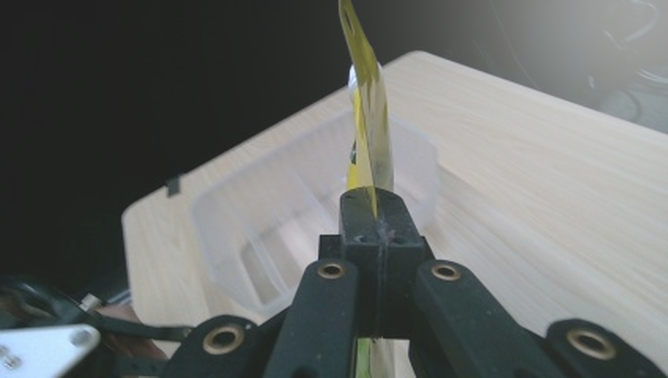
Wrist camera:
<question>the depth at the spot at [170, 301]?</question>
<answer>392 mm</answer>
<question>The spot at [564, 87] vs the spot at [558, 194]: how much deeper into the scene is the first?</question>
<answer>950 mm</answer>
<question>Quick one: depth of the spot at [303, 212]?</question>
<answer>435 mm</answer>
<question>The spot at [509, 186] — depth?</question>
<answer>382 mm</answer>
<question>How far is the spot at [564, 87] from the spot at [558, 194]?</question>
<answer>1219 mm</answer>
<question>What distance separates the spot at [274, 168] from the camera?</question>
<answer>393 mm</answer>
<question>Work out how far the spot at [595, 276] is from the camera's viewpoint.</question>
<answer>292 mm</answer>
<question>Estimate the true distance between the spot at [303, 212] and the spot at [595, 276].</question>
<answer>303 mm</answer>
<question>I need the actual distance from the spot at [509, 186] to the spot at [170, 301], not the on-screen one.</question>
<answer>406 mm</answer>
